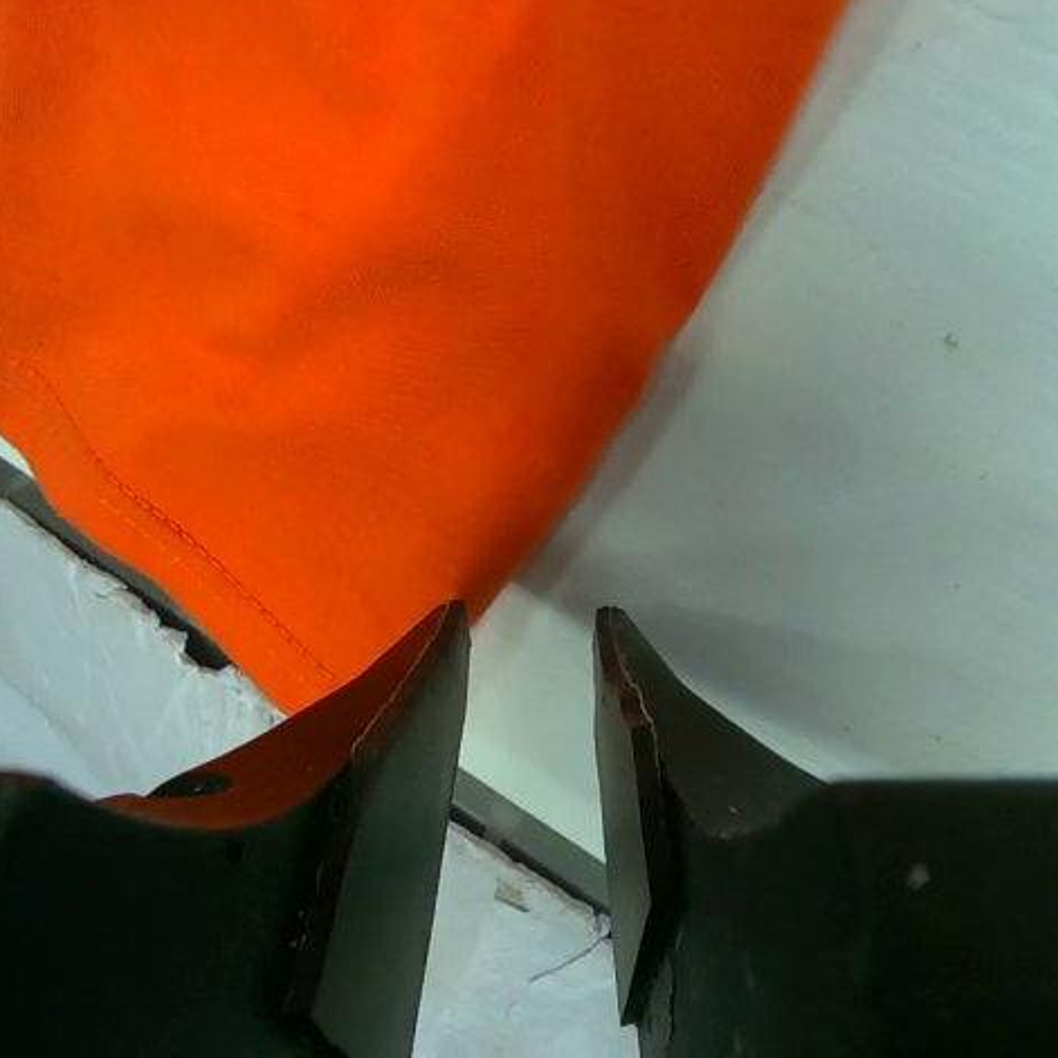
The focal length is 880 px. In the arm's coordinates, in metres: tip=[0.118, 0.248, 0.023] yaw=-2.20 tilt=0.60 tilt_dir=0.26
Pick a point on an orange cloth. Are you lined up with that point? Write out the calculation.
Orange cloth: pixel (313, 272)
Where the gripper would land if lowered vertically: (562, 596)
Gap right in the picture ~ -0.038 m
Gap up in the picture ~ 0.055 m
Picture right, in the arm's axes = (cos(yaw), sin(yaw)) = (cos(-2.20), sin(-2.20)) = (-0.589, -0.808)
Picture up, in the arm's axes = (-sin(yaw), cos(yaw)) = (0.808, -0.589)
Move = gap right * picture right + gap up * picture up = -0.038 * (-0.589, -0.808) + 0.055 * (0.808, -0.589) = (0.067, -0.002) m
Target = tip + move = (0.118, 0.248) + (0.067, -0.002) = (0.185, 0.246) m
Length of the move = sqrt(0.067**2 + (-0.002)**2) = 0.067 m
Lined up (within 0.02 m)? 0.067 >= 0.02, so no
